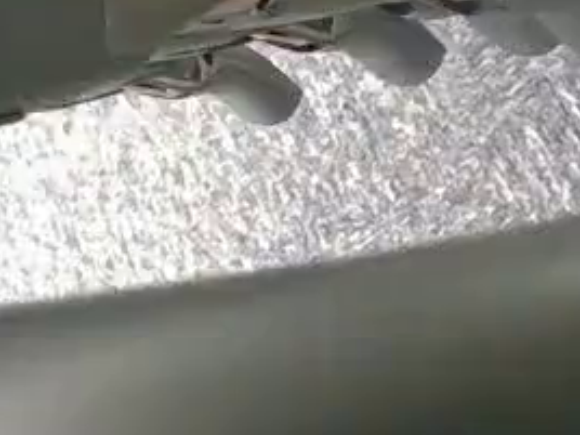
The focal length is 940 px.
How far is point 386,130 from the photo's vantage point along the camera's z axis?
0.775 m

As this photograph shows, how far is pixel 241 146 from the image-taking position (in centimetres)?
85.6

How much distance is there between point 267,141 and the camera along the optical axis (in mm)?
841

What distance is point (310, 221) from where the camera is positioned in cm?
80.5

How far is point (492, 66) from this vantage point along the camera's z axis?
0.731 meters

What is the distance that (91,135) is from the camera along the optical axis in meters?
0.961

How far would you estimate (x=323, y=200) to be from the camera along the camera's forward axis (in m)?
0.801

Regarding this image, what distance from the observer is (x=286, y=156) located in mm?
827
